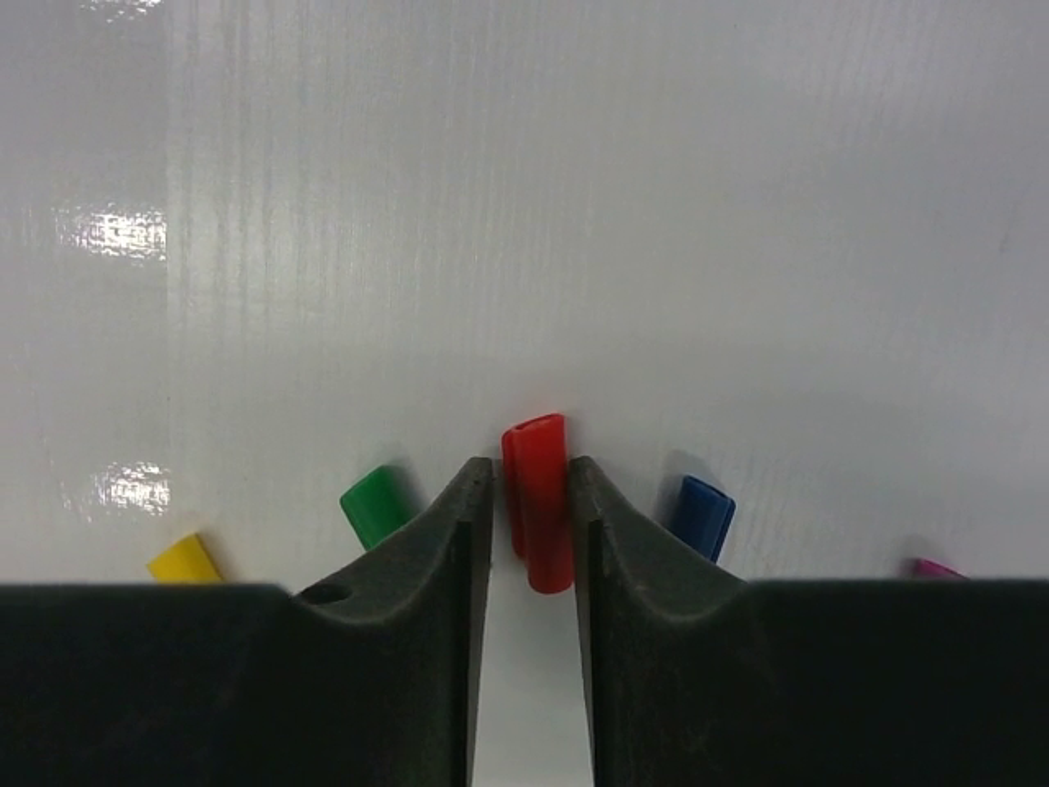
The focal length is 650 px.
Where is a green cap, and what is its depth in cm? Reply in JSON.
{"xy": [377, 502], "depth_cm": 14.5}
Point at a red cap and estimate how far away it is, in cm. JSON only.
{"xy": [538, 492], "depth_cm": 14.6}
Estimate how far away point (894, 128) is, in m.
0.134
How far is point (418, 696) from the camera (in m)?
0.067
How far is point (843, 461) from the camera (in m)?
0.151
